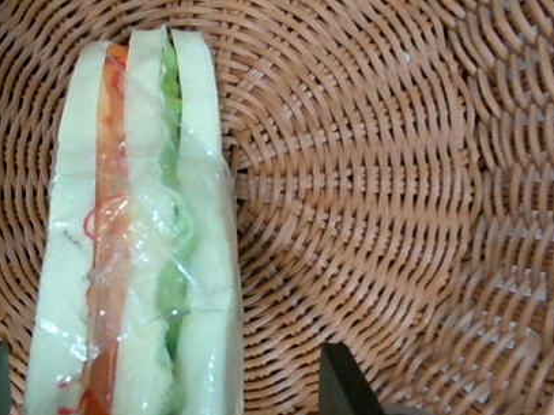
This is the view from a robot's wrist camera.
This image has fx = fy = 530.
If this photo were rotated a quarter turn clockwise, which part would the sandwich end up in, top or bottom?
Top.
If you stood beside the camera facing the same way as the lens, which side is the sandwich on, left or right?
Left.
